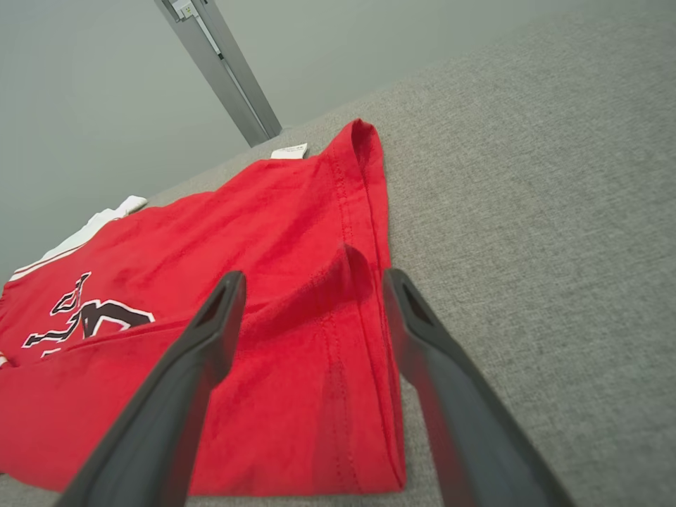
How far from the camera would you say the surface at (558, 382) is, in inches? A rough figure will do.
5 in

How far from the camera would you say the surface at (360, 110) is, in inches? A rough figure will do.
12 in

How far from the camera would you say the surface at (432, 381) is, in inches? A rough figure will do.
3 in

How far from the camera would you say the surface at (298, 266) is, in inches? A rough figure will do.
7 in

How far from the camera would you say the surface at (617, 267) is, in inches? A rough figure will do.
5 in

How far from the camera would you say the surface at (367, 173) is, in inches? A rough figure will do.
8 in

